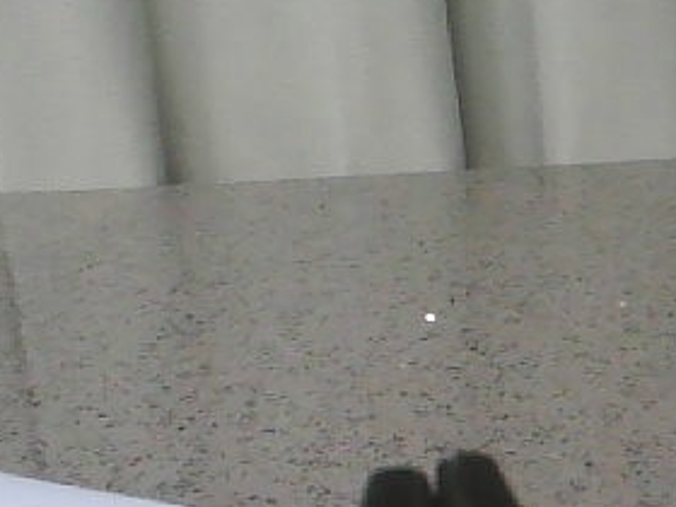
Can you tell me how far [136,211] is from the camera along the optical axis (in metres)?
0.628

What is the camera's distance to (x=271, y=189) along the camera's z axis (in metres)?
0.645

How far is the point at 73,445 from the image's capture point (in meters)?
0.385

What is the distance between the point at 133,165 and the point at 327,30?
0.134 metres

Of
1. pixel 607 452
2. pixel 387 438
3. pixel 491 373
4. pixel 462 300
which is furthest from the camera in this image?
pixel 462 300

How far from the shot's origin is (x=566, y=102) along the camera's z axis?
0.630 metres

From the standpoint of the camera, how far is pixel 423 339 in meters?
0.433

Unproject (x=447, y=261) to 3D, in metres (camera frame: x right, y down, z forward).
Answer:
(0.047, 0.004, 0.507)

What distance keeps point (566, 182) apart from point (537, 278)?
0.450 feet

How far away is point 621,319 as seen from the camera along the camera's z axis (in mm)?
430

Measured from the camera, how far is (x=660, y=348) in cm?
40.4

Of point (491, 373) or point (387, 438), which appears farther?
point (491, 373)

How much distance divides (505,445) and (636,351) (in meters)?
0.078

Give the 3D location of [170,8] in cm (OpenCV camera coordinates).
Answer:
(-9.3, -13.6, 66.5)

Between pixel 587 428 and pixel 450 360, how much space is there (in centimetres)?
6.8

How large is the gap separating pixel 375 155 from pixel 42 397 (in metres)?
0.278

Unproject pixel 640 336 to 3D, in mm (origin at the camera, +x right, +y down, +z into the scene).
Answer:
(108, 30, 414)

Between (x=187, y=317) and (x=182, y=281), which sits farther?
(x=182, y=281)

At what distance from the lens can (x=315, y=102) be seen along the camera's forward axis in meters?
0.653

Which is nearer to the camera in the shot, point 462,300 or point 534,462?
point 534,462

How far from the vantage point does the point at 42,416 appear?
40.8 centimetres

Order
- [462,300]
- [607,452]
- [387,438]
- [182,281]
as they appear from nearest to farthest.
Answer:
[607,452]
[387,438]
[462,300]
[182,281]

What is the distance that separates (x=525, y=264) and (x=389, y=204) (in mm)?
118
